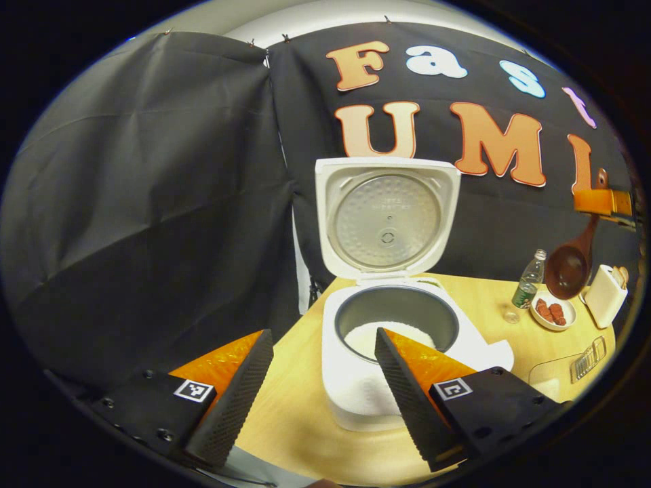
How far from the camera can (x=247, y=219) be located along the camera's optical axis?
79.7 cm

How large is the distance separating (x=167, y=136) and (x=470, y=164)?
938 millimetres

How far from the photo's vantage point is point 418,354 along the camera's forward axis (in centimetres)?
10.1

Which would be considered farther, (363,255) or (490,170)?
(490,170)

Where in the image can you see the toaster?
[604,295]

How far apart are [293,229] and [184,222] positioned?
612mm

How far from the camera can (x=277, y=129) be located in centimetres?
88.0

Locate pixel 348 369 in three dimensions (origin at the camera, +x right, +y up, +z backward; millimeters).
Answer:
(29, -171, -219)

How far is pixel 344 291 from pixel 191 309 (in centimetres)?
52.3

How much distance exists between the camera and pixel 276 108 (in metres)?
0.838

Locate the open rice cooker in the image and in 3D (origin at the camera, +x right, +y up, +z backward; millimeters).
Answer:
(392,318), at (143, -179, -419)

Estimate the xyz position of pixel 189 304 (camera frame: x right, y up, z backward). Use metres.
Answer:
(-0.436, -0.220, -0.573)

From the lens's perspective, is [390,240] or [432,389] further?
[390,240]

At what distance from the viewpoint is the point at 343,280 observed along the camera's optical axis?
0.749 meters

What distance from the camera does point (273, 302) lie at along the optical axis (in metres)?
1.016

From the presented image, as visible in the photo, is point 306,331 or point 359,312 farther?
point 306,331

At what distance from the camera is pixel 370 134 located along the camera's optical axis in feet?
2.372

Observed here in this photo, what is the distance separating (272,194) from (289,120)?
41.8cm

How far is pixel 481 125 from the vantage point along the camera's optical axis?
463mm
